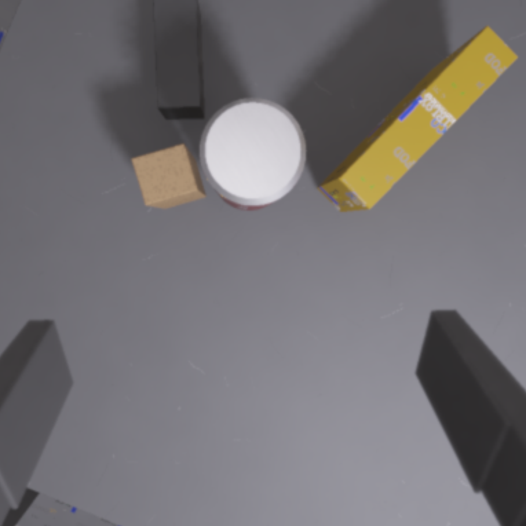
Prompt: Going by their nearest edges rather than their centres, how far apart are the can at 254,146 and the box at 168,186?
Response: Roughly 1.0 cm

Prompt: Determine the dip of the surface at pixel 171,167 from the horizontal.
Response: Roughly 0 degrees

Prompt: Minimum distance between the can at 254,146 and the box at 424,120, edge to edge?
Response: Roughly 3.0 cm

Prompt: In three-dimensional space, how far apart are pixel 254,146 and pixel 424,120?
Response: Roughly 13.0 cm

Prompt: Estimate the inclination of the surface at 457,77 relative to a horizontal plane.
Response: Roughly 0 degrees

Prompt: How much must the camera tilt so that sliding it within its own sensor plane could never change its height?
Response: Roughly 7 degrees

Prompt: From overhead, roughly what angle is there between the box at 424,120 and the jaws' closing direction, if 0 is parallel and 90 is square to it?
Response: Roughly 45 degrees

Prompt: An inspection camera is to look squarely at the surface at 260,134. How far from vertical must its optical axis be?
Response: Roughly 0 degrees

